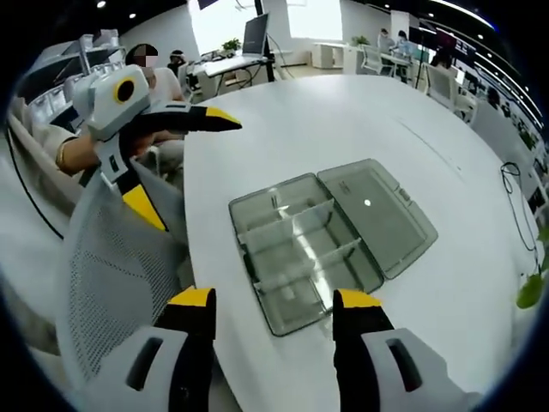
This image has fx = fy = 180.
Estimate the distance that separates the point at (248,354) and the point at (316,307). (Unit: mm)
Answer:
92mm
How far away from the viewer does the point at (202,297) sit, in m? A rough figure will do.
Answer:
The depth is 0.09m.
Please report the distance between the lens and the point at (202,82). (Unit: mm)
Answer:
Roughly 1939mm.
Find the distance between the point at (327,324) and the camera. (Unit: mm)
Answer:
Depth: 162mm.
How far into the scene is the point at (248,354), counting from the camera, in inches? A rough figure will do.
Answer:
6in.
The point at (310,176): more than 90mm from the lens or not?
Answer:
yep
